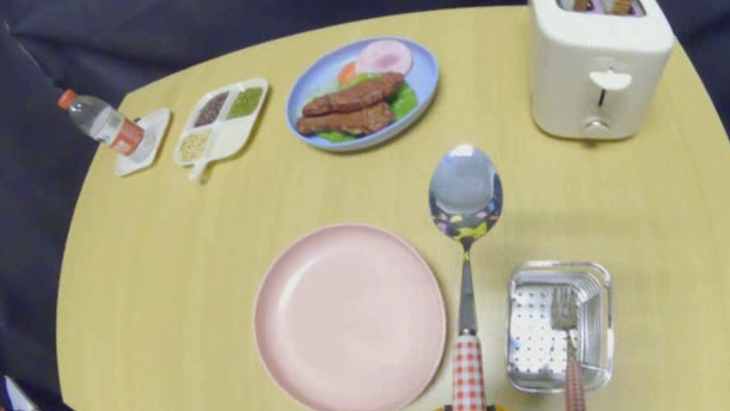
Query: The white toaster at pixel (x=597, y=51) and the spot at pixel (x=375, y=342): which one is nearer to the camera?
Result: The white toaster at pixel (x=597, y=51).
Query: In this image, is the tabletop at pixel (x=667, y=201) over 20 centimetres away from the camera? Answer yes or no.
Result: Yes.
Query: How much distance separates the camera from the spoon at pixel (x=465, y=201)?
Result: 16.8 centimetres.
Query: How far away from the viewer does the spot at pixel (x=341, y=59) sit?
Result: 52.5 centimetres.
